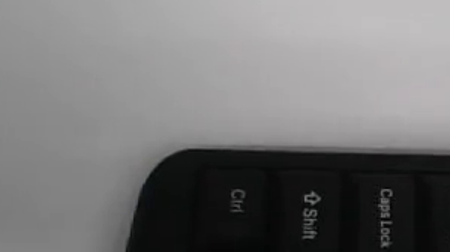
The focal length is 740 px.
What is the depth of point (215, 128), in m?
0.21
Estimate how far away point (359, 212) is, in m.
0.18
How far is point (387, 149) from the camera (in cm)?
21.1
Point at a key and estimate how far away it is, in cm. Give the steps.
Location: (386, 195)
Edges: (359, 228), (414, 228)
Size in the image = 414 − 359 = 55 px
Real size ≈ 1.4 cm
Distance from the camera = focal length × real size ÷ size in the image = 740 × 1.4 ÷ 55 = 18.8 cm
